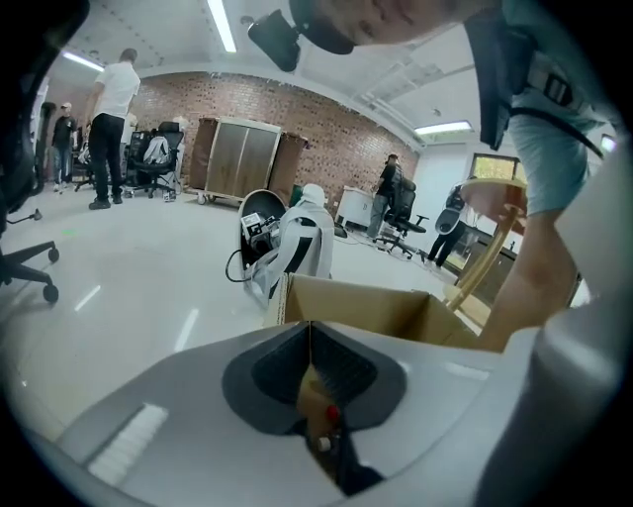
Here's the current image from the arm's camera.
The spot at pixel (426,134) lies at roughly 2.59 metres from the camera.
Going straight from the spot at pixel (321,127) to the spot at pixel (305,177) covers 1.09 metres.
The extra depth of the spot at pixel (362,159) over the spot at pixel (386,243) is 0.39 metres.
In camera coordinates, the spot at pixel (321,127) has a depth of 2.48 metres.
